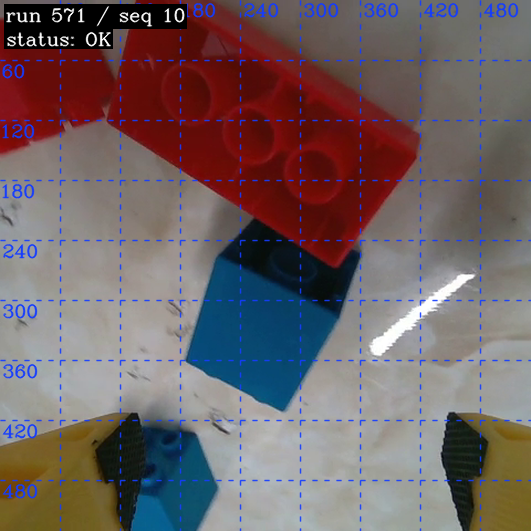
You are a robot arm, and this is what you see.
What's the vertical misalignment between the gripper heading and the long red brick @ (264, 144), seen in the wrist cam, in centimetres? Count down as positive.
-5.6

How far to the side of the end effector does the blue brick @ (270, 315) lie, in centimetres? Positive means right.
-0.6

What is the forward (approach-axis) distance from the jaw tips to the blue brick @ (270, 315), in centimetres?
1.9

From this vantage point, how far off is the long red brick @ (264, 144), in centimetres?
9.6

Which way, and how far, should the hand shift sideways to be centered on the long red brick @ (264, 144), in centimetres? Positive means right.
-0.7

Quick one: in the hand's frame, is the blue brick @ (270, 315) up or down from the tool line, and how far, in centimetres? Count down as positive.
-1.8

